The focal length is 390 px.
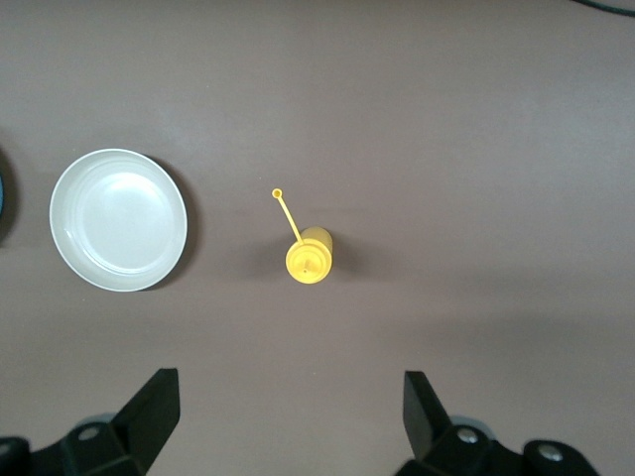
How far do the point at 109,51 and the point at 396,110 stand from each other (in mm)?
400

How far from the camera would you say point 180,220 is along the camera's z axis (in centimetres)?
53.0

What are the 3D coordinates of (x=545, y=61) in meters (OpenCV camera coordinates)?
(0.287, -0.227, 0.485)

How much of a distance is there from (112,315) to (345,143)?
1.401 feet

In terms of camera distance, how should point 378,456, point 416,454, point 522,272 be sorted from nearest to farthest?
point 416,454 < point 522,272 < point 378,456

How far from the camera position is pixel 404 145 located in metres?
0.510

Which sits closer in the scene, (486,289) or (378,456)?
(486,289)

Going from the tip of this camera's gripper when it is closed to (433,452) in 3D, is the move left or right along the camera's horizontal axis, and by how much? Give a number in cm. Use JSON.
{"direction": "right", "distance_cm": 4.0}

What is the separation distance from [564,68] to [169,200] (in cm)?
54.8

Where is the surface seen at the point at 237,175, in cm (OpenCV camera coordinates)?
(-11.4, -9.0, 53.2)

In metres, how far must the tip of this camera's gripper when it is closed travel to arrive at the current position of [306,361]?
0.413

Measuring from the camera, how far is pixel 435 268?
0.527 m

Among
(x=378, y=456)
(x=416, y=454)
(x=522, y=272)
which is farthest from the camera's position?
(x=378, y=456)

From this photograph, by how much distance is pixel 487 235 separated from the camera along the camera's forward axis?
1.697ft

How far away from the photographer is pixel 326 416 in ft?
1.865

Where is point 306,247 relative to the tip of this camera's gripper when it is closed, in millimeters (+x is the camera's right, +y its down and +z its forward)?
(-3, -52, 222)

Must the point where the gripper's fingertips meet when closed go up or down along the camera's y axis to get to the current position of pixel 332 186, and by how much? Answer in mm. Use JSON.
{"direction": "up", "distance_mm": 132}

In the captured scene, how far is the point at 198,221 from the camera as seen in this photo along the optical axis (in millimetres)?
544

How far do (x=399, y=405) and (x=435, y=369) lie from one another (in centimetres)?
7.5

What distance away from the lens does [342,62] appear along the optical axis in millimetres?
503

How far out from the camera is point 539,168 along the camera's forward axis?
50.2 centimetres

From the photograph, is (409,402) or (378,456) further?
(378,456)

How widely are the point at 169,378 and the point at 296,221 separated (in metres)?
0.401

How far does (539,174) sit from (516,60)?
5.83 inches

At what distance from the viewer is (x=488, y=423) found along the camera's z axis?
0.551m

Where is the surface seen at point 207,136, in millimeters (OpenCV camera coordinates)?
(-154, -143, 528)

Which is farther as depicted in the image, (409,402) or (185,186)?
(185,186)
